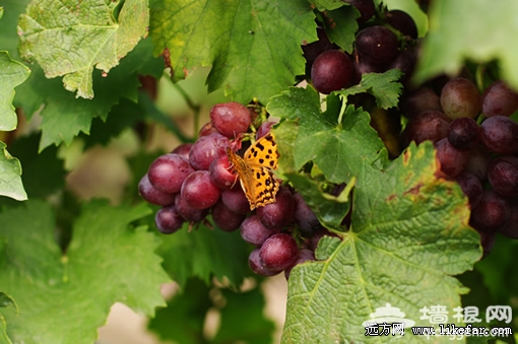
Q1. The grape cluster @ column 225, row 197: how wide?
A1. approximately 0.081 m

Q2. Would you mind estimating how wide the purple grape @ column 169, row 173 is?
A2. approximately 0.021 m

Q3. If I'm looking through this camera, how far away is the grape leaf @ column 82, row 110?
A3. approximately 0.587 m

